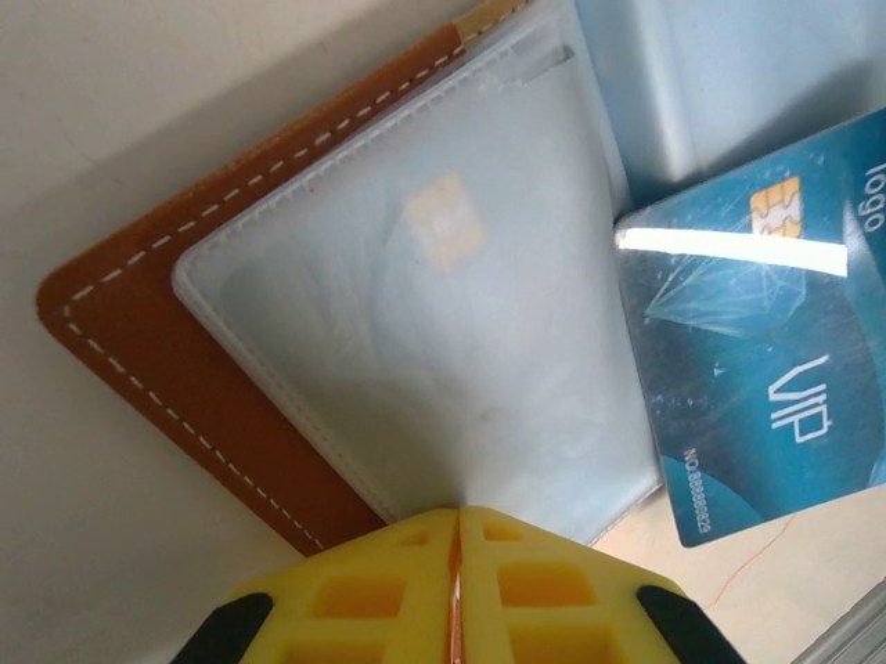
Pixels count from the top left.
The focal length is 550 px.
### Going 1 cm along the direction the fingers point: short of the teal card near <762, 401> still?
yes

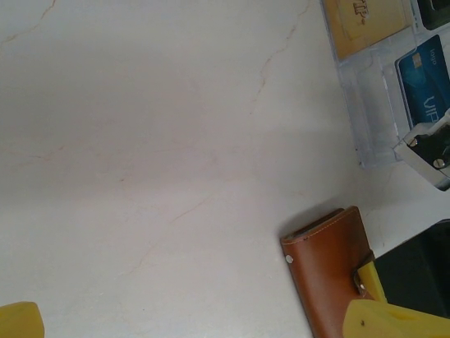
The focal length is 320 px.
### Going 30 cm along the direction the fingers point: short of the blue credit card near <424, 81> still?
no

